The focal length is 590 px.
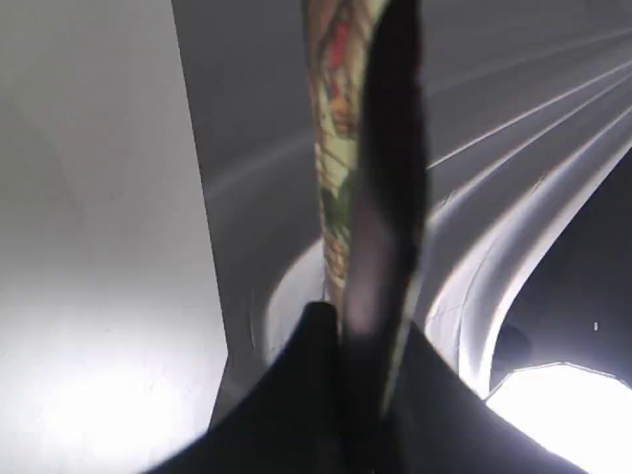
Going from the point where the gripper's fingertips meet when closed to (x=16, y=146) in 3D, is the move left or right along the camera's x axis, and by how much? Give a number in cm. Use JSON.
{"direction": "left", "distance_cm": 15.7}

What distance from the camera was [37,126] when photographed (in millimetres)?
320

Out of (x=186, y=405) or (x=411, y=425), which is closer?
(x=411, y=425)

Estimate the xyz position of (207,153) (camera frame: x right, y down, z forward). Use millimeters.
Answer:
(-119, -93, 657)

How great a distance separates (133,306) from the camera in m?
0.50

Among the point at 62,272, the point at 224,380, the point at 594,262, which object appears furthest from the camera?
the point at 594,262

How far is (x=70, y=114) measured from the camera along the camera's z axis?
1.157 ft

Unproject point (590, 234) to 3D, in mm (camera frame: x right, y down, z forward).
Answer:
(1758, -19, 3743)

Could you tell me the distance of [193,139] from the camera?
0.60 meters

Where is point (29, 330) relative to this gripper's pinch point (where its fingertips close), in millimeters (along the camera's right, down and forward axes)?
(-168, 30, 225)

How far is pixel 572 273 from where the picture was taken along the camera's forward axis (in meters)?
3.88

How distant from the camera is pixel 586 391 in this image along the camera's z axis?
307.4cm

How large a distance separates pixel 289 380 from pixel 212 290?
701 millimetres

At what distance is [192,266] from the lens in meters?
0.66

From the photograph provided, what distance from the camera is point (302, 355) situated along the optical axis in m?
0.09

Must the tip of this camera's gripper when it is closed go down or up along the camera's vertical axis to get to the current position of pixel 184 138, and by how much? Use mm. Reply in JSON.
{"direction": "up", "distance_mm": 117}

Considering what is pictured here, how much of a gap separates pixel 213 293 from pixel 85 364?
0.35m

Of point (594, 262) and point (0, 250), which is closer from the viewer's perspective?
point (0, 250)

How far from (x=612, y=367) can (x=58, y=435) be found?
161.16 inches

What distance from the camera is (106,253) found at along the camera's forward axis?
43.2 cm

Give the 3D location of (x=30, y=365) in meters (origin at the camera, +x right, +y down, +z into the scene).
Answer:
(-0.163, 0.073, 0.355)

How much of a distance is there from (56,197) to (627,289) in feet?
12.99

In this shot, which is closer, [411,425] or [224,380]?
[411,425]

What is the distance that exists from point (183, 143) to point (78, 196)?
8.12 inches

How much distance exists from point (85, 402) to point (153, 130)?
0.700 feet

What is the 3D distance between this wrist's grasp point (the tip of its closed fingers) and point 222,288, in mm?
724

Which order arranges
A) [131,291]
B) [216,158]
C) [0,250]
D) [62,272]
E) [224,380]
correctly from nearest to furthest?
[0,250] → [62,272] → [131,291] → [216,158] → [224,380]
